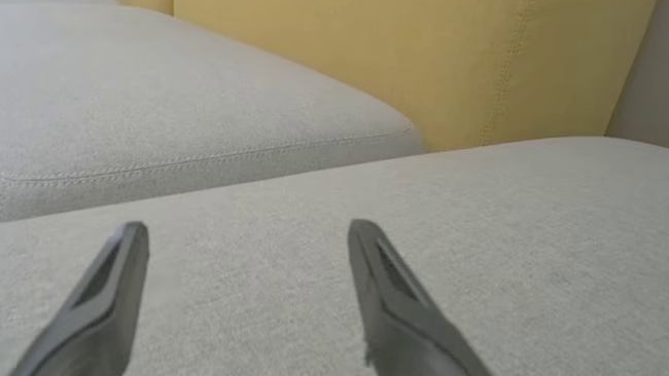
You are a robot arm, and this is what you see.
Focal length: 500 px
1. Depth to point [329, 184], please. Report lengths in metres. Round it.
approx. 0.36 m
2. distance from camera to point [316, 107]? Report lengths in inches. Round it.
approx. 24 in
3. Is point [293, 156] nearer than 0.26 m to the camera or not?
no
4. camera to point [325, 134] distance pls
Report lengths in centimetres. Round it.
approx. 58 cm
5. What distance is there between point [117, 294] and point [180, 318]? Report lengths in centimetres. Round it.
approx. 13 cm
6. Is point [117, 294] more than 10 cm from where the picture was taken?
no
